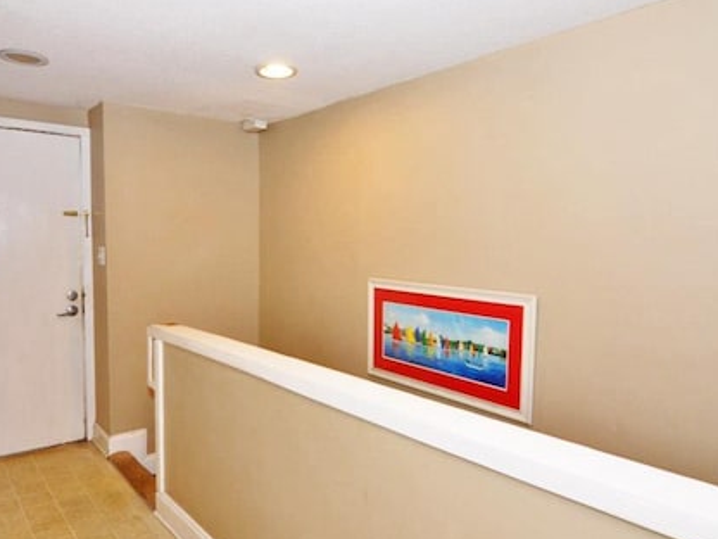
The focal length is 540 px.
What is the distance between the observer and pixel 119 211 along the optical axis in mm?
3258

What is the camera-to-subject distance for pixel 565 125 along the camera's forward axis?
2075mm

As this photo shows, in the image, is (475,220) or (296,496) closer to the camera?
(296,496)

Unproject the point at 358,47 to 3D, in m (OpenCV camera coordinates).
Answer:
(-0.01, -0.93, 2.28)

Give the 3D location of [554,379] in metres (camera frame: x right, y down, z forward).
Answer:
(0.77, 0.43, 2.13)

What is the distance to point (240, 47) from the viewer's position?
226cm

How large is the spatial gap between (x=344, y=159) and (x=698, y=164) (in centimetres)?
185

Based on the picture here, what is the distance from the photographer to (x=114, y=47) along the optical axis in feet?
7.40

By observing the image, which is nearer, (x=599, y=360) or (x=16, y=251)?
(x=599, y=360)

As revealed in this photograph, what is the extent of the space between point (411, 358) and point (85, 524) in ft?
5.85

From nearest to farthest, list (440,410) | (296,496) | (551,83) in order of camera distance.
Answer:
1. (440,410)
2. (296,496)
3. (551,83)

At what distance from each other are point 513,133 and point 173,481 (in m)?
2.20

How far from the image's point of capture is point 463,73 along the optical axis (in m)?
2.45

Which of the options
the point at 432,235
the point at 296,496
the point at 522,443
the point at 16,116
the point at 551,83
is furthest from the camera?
the point at 16,116

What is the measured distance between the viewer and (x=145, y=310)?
3378 mm

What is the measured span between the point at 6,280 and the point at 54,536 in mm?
1554

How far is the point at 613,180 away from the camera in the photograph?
6.36ft

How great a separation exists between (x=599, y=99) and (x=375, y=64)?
1.00 m

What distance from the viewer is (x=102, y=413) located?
11.1ft

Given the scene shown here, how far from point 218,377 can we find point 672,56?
195 centimetres

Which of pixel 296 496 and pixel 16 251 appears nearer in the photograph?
pixel 296 496

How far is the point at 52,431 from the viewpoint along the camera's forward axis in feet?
11.0

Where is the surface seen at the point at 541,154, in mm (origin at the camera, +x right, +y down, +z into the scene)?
(716, -452, 2155)
